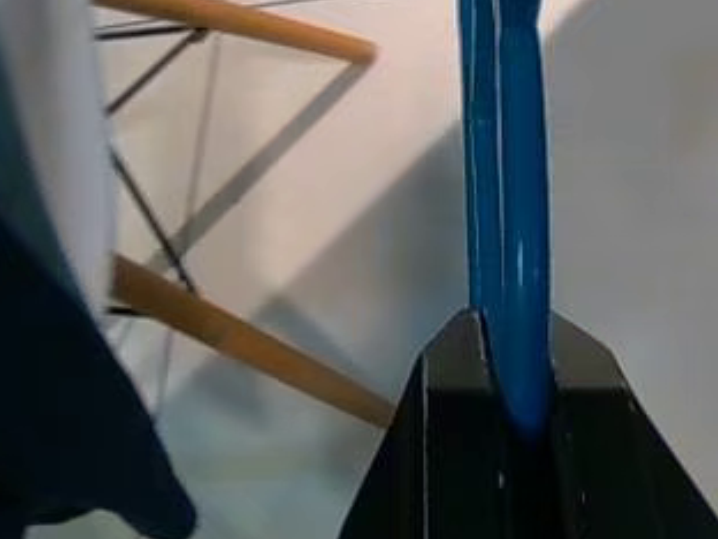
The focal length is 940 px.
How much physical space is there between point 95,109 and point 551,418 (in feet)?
1.294

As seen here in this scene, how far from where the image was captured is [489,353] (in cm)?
8.6

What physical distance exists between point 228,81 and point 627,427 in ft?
3.099

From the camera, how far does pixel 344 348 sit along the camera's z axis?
32.82 inches

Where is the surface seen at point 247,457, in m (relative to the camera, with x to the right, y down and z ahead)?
(-0.099, 0.164, 0.855)

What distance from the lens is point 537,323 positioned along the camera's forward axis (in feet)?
0.268

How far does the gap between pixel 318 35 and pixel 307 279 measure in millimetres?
237

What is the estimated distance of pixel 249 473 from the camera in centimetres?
84.9

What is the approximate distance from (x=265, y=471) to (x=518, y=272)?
2.578ft

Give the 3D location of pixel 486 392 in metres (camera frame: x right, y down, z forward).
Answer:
(0.011, 0.010, 0.082)

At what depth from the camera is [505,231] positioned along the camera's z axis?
0.272 feet

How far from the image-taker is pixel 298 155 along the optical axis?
918mm

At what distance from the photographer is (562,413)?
79mm

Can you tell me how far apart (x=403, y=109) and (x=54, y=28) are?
0.464 m

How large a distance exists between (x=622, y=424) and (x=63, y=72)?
1.343 feet

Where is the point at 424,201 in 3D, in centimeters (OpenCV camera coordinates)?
(5.7, -6.2, 83.3)

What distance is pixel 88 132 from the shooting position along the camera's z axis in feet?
1.429

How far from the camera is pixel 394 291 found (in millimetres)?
824
